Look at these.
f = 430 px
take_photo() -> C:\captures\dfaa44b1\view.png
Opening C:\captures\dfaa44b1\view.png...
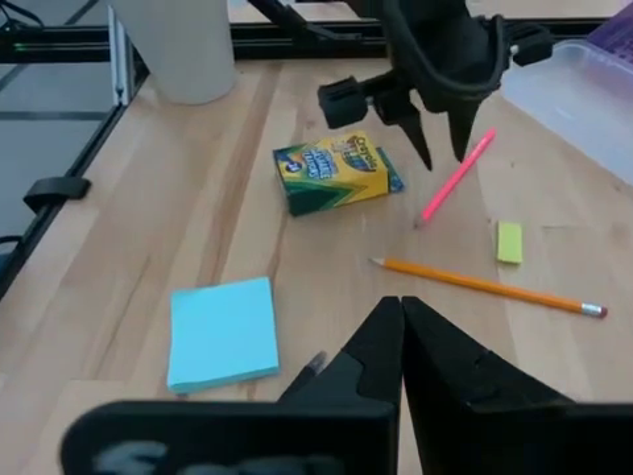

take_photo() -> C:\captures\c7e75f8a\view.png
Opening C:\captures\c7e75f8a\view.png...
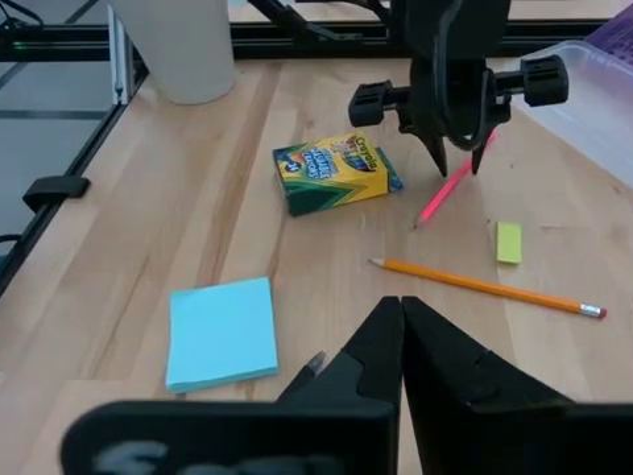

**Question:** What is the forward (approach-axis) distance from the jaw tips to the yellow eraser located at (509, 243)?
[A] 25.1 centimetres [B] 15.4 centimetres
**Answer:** [A] 25.1 centimetres

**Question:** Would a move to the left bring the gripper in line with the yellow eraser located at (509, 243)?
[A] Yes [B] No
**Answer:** [B] No

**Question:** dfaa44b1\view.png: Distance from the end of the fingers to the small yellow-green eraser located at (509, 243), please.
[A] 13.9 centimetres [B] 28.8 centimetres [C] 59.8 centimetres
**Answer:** [B] 28.8 centimetres

